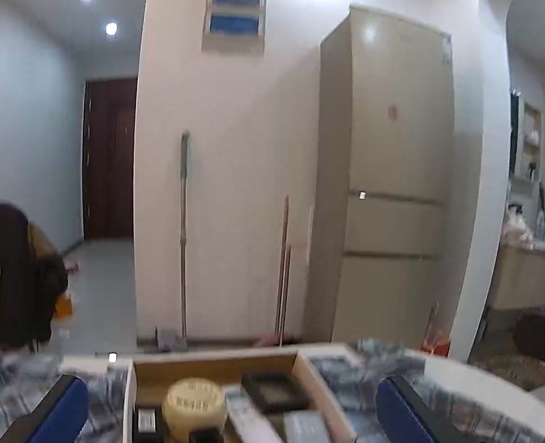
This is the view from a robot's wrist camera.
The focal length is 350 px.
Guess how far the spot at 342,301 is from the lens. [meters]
Approx. 1.42 m.
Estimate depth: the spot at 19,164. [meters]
Approx. 2.34 m.
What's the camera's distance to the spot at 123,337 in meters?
Approx. 1.83 m.
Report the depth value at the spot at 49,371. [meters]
Approx. 0.37 m.
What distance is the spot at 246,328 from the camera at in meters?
Approx. 1.86 m.
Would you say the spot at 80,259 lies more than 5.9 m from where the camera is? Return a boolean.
False
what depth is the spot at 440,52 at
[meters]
Approx. 1.31 m.
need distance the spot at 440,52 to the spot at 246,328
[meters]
Approx. 1.75 m.
